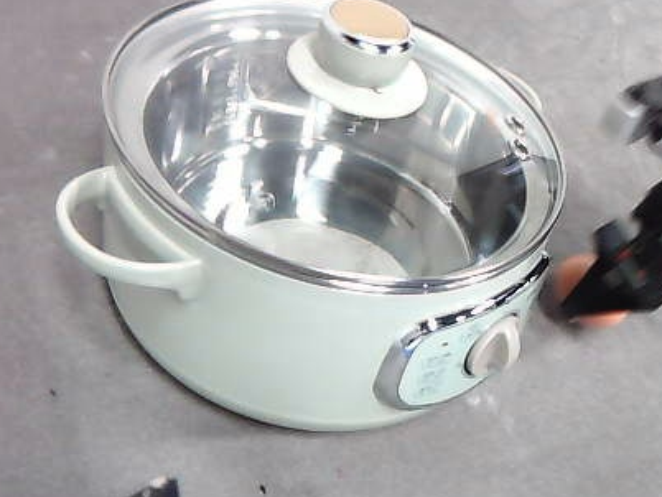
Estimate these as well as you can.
Could you work out the distance between the pot seen at [274, 339] and the lid seen at [226, 135] (cm)?
Answer: 16.7 centimetres
How wide is the pot from the gripper's point of view (cm)?
Answer: 22.1 centimetres
What's the depth to the lid (cm)?
Answer: 45.0 centimetres
From the camera, how far is the egg (cm)?
Answer: 53.0 centimetres
